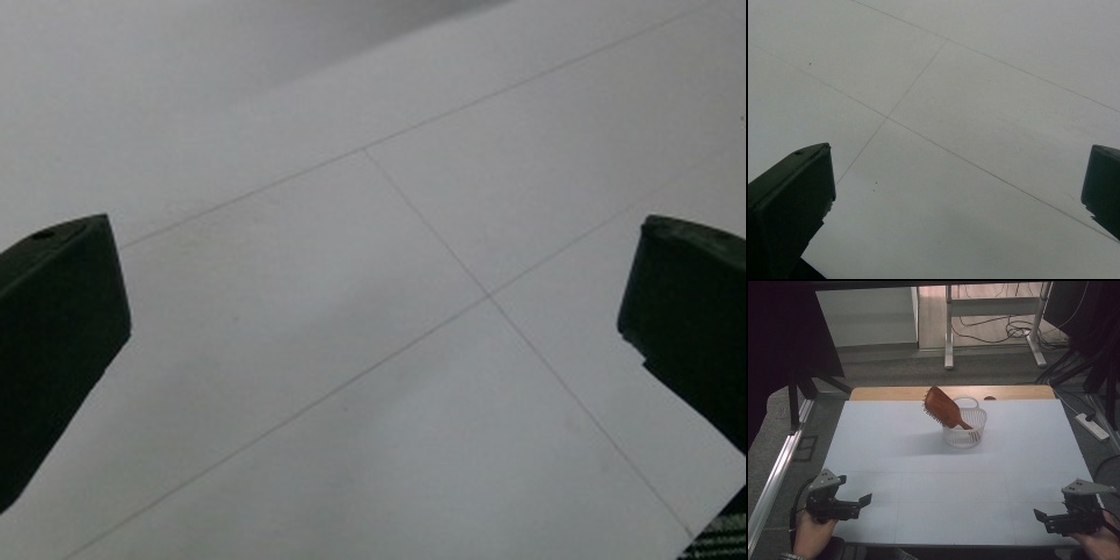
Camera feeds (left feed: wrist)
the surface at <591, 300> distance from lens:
224 mm
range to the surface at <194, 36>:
264 mm
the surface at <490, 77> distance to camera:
288 mm
